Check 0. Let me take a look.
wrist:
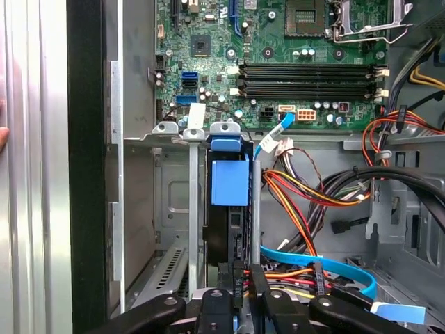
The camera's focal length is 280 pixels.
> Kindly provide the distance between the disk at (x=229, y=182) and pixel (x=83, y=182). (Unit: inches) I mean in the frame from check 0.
Around 3.1 inches
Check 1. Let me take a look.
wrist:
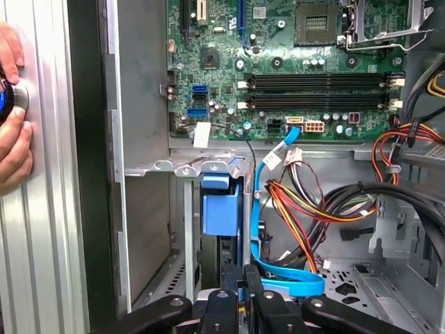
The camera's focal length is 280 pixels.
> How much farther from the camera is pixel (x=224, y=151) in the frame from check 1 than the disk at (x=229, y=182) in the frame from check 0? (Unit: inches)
6.3 inches
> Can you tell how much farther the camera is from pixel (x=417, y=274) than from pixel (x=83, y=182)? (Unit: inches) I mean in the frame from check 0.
Around 3.8 inches
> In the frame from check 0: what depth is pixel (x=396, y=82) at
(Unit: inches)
Around 11.2 inches
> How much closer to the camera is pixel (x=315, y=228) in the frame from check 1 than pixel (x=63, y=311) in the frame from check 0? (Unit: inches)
2.9 inches
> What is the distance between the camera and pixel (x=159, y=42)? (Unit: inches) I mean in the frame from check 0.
Around 11.6 inches
